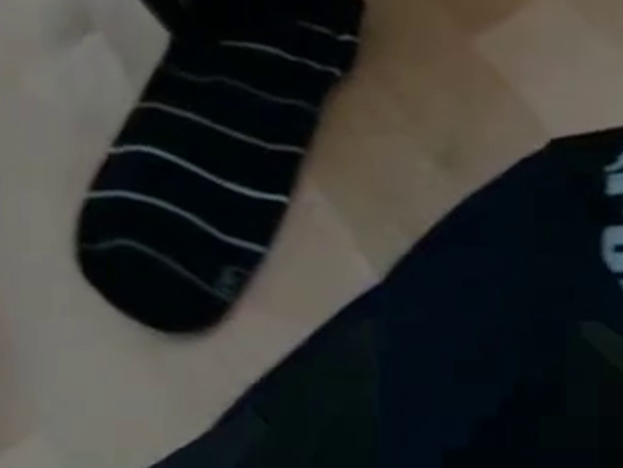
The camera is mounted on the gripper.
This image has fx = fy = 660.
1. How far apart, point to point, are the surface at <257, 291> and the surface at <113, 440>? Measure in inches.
2.8 inches
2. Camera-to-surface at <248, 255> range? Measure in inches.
9.9 inches
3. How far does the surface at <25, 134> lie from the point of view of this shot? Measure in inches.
11.8 inches
